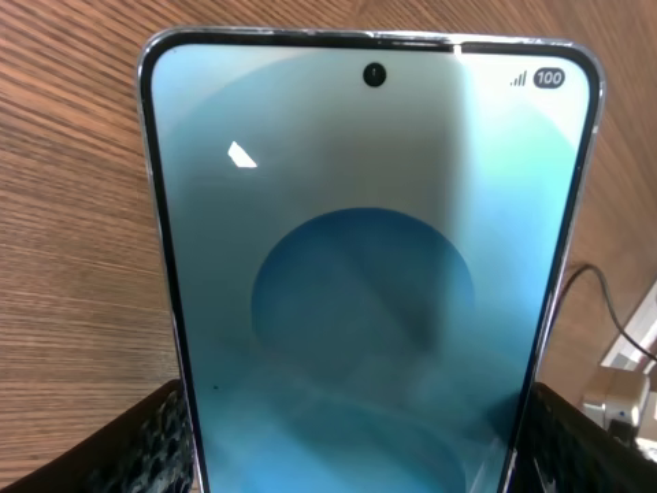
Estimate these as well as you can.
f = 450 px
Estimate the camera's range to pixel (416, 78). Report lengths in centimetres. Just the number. 6.0
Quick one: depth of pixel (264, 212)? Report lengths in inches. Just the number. 2.7
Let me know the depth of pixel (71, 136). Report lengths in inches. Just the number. 5.3
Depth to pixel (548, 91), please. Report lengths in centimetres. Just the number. 6.0
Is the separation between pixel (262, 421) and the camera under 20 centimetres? yes
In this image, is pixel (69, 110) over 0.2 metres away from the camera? no
